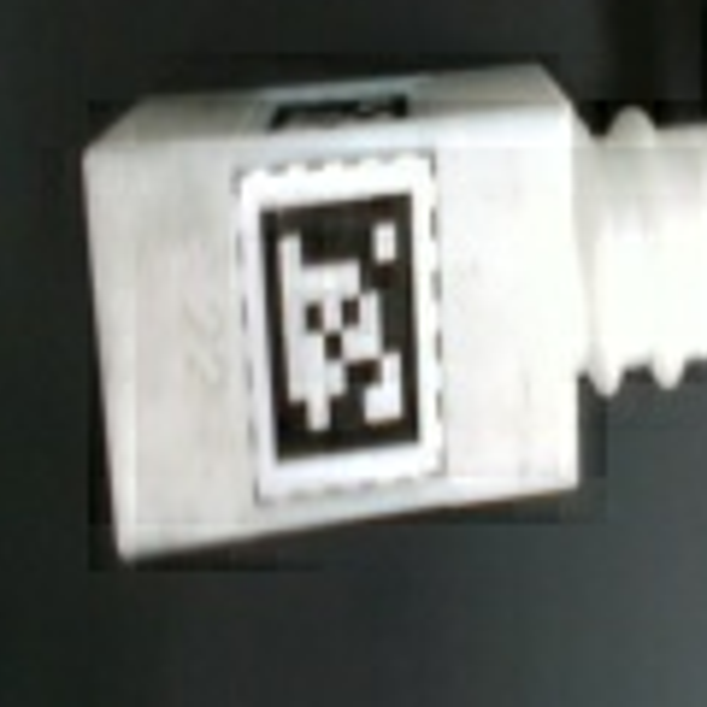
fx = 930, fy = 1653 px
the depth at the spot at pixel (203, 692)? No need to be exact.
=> ~17 cm
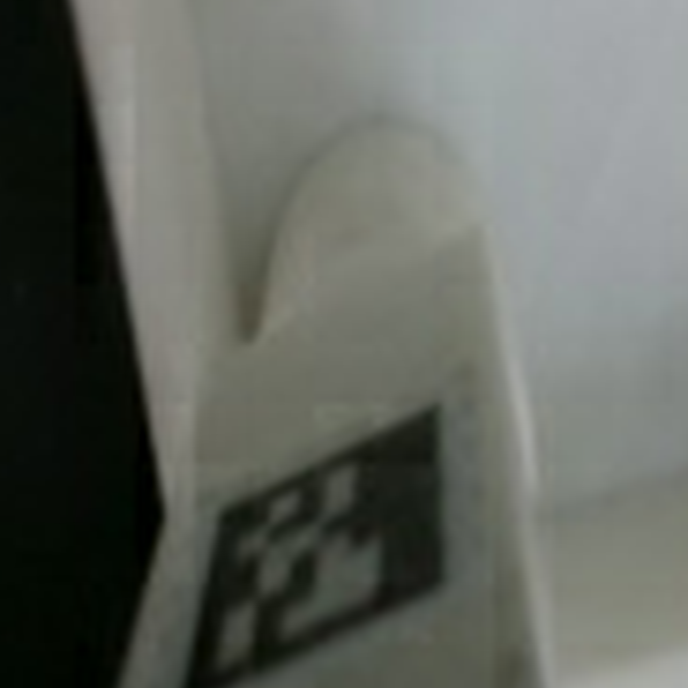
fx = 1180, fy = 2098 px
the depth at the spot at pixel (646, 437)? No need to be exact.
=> ~16 cm
